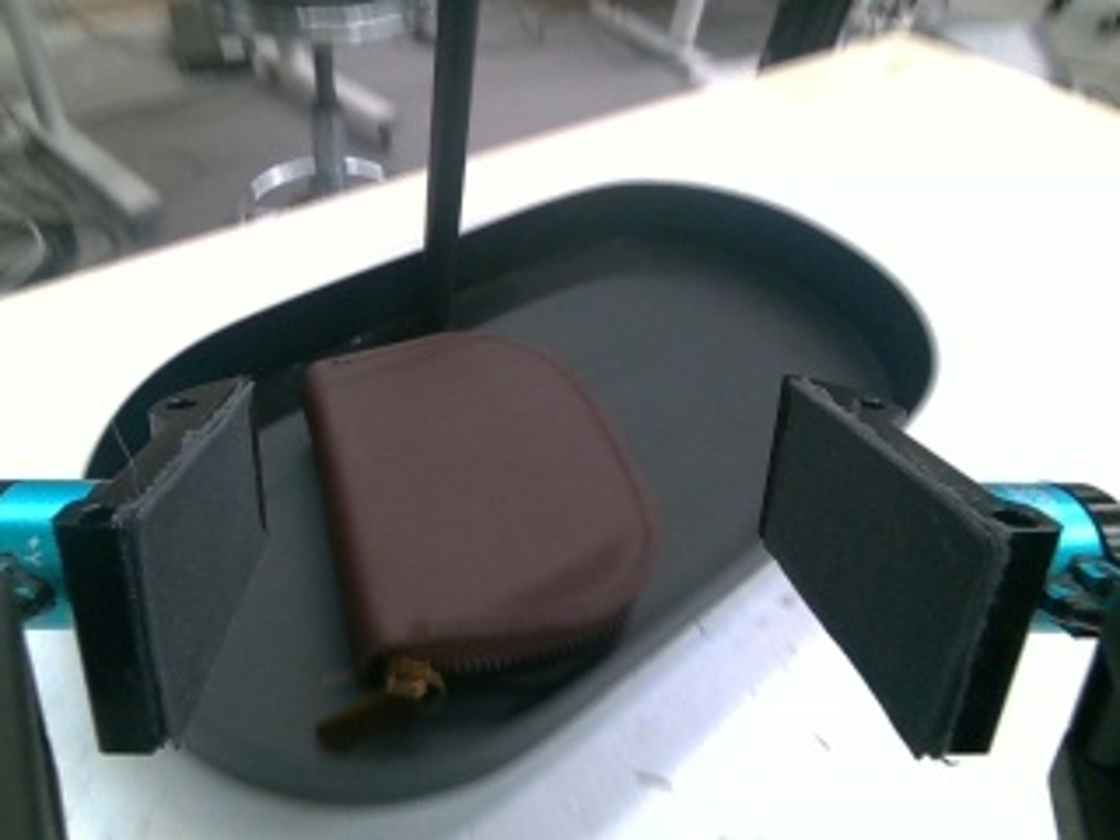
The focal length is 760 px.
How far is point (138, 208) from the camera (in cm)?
141.8
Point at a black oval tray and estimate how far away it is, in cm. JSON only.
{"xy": [827, 264], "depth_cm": 30.3}
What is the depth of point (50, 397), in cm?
26.0
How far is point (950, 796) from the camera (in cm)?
18.7
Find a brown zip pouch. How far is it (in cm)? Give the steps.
Location: (467, 502)
Opposite edges: (332, 543), (647, 529)
Size in the image = √((647 − 332)² + (543 − 529)²) = 315 px
True size ≈ 8.2 cm
Depth = focal length × true size / size in the image = 760 × 8.2 / 315 = 19.8 cm
